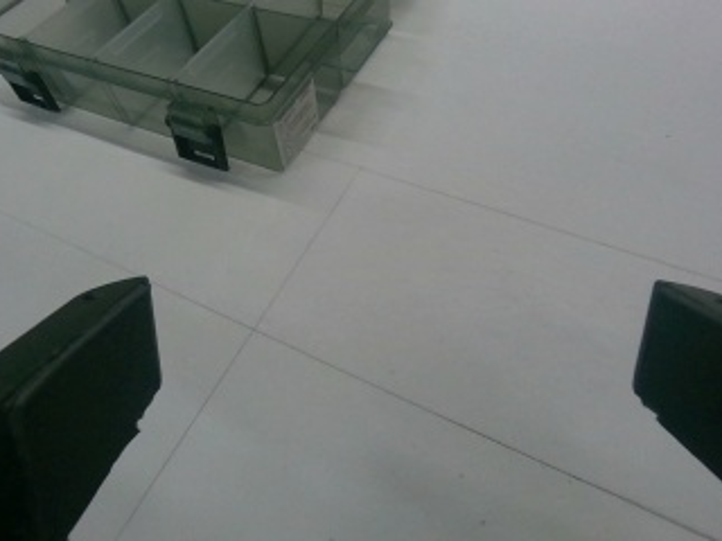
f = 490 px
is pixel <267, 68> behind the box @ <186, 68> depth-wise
Yes
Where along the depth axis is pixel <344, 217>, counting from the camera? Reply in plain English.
Somewhere near 218 millimeters.
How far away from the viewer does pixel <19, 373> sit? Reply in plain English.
Depth: 59 millimeters.
